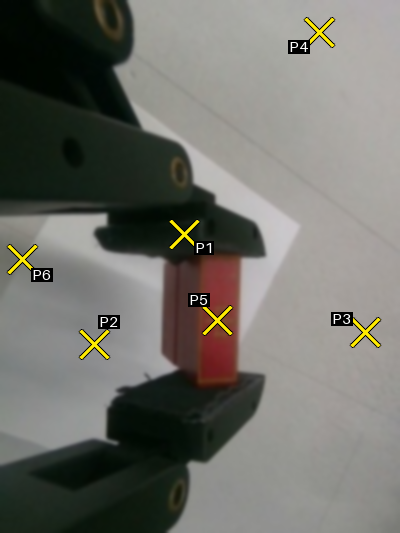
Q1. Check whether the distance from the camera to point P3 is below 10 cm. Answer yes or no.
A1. no

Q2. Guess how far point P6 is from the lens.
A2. About 14.9 cm from the camera.

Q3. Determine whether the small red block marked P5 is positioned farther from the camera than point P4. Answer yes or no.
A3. no

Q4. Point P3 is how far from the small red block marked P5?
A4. About 14.8 cm, straight-line.

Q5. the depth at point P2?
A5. It's about 15.8 cm away.

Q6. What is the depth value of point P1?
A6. 8.1 cm from the camera.

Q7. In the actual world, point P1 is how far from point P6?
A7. approx 9.7 cm

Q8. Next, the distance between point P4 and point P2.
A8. 19.5 cm

